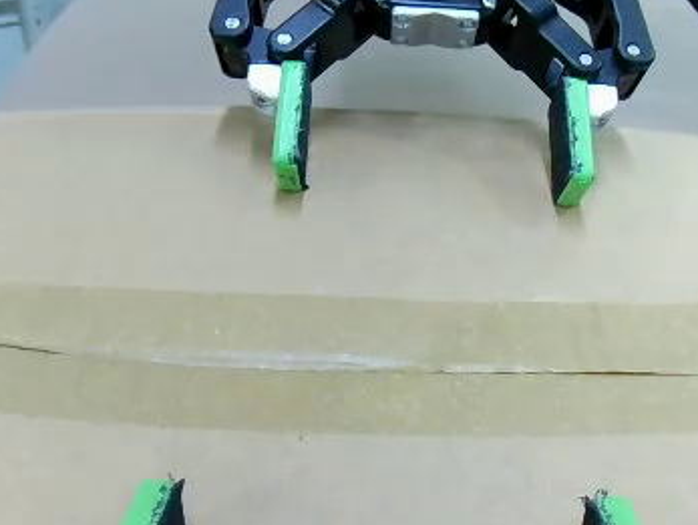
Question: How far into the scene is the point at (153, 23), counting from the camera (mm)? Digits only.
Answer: 577

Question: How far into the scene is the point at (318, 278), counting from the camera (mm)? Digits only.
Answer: 212

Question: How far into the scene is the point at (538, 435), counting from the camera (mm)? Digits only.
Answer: 172

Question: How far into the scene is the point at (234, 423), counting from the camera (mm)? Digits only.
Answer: 175

